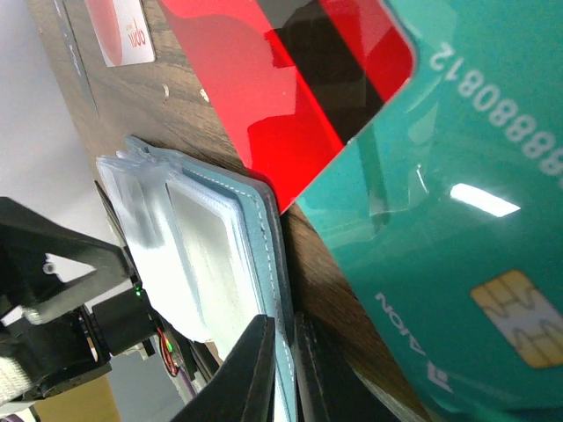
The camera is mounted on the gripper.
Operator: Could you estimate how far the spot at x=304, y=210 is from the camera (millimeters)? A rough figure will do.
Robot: Around 73 mm.
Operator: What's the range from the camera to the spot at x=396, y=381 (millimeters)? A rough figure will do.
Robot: Around 72 mm.
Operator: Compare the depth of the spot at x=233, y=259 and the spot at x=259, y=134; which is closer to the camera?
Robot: The spot at x=259, y=134.
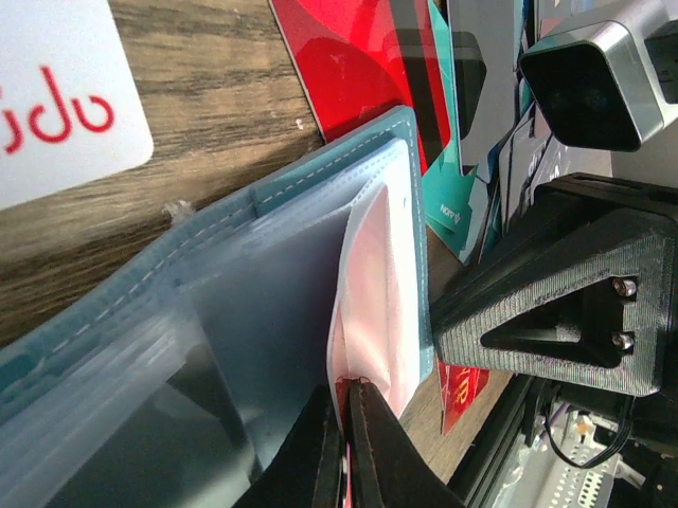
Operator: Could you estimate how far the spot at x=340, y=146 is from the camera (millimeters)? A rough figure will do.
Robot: Around 94 mm.
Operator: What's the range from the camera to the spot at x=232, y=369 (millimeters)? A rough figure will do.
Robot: Around 81 mm.
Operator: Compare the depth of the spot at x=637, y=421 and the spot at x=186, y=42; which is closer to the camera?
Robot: The spot at x=186, y=42.
